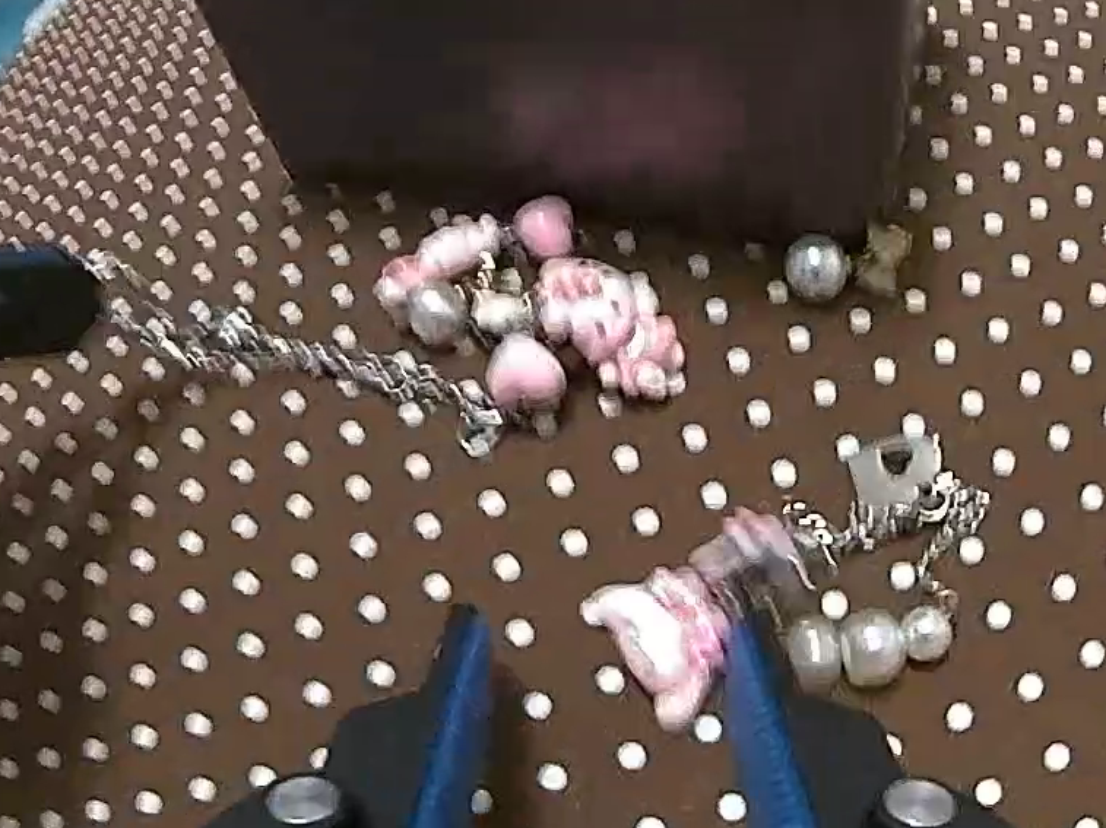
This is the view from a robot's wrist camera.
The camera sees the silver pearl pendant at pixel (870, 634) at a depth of 13.1cm.
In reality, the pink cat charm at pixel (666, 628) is 1.7cm wide.
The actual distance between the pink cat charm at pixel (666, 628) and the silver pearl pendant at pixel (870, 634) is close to 3.2cm.
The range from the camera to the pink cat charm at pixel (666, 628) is 13.8cm.
